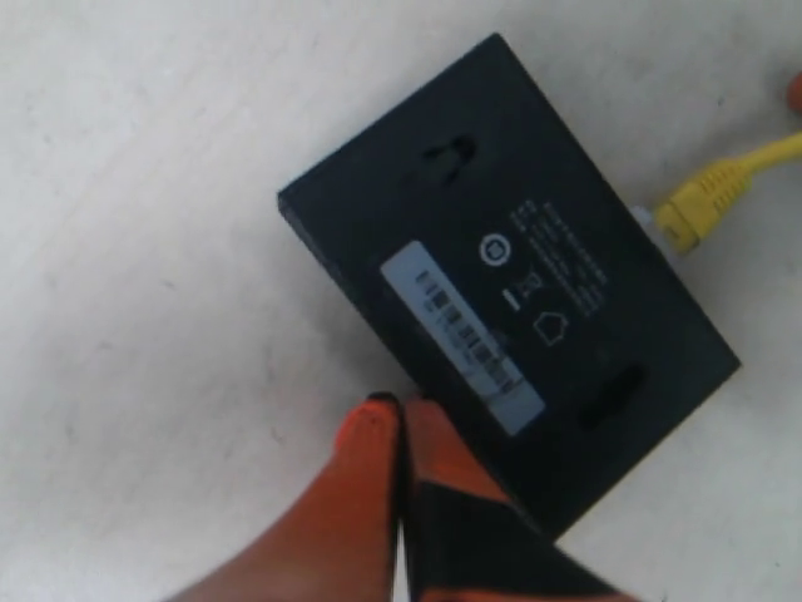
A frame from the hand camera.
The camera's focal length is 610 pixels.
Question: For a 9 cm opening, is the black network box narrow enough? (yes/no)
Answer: Yes

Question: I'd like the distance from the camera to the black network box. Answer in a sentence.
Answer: The black network box sits about 11.0 cm away.

